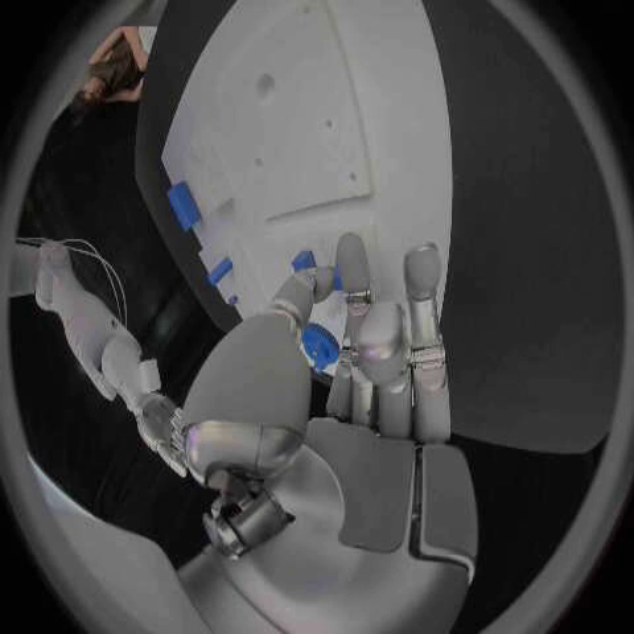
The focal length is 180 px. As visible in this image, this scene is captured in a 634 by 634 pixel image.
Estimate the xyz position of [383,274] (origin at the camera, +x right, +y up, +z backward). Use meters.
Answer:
(0.052, 0.028, -0.136)

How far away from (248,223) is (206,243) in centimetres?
15.1

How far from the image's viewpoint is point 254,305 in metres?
0.281

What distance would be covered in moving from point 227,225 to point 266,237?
0.241 feet

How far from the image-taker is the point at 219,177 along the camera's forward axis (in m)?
0.150

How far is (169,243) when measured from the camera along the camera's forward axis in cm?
46.1

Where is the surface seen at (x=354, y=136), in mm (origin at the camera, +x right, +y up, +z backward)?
(20, 83, -81)

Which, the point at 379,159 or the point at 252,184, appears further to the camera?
the point at 252,184

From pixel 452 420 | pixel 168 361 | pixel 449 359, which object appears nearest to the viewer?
pixel 449 359

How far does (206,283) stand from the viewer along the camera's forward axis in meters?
0.439

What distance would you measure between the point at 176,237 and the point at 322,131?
0.513 m

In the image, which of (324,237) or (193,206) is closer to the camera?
(324,237)

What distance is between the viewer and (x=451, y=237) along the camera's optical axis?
94 millimetres

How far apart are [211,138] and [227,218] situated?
0.275 ft

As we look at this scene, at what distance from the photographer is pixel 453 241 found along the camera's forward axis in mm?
94

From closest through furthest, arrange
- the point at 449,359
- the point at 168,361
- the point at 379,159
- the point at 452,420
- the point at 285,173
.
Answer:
1. the point at 379,159
2. the point at 285,173
3. the point at 449,359
4. the point at 452,420
5. the point at 168,361

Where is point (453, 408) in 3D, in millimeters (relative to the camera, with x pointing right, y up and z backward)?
(185, -101, -192)

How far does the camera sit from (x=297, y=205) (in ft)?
0.423

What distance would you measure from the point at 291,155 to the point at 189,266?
516 millimetres

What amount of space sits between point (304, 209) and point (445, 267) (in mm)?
115

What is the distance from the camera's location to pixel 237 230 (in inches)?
7.88

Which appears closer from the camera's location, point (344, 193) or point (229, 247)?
point (344, 193)

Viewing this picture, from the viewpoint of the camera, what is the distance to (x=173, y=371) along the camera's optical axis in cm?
95.6
